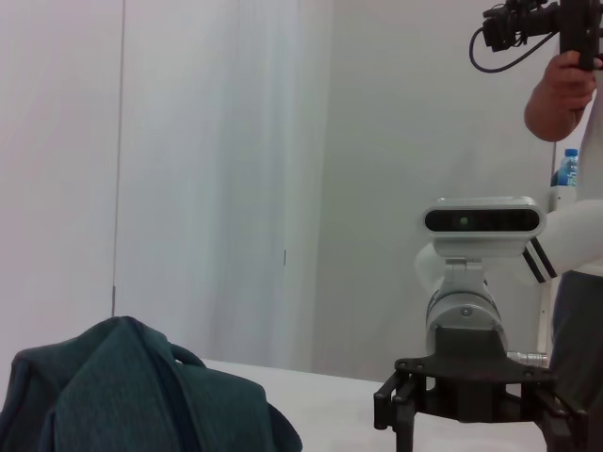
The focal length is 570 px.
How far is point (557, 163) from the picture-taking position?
1.721 metres

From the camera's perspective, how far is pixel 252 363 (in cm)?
128.5

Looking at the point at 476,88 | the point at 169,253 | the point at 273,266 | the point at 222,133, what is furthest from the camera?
the point at 476,88

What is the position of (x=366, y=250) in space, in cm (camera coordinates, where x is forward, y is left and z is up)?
(180.3, -22.5, -7.0)

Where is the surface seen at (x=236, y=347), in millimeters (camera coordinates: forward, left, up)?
(1183, 122, -244)

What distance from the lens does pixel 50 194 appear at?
24.61 inches

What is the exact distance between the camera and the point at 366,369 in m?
1.819

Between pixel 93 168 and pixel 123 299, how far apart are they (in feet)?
0.618

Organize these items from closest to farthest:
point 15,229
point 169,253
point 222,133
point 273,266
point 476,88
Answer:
point 15,229 < point 169,253 < point 222,133 < point 273,266 < point 476,88

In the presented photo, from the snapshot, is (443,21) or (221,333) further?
(443,21)

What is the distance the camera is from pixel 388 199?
179.5 cm

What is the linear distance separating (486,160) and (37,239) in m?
1.441

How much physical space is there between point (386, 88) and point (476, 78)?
0.266 metres

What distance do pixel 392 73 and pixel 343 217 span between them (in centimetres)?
47.2

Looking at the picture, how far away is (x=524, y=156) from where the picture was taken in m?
1.735

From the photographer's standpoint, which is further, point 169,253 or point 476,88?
point 476,88

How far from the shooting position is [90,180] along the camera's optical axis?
0.689 metres

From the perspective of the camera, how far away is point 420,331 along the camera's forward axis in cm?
179.6

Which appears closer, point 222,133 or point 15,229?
point 15,229

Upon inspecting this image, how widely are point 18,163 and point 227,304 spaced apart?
23.73 inches

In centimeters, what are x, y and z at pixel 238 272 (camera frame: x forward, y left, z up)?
(116.5, 11.5, -8.9)

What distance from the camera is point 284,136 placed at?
1391mm

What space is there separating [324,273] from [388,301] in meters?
0.218
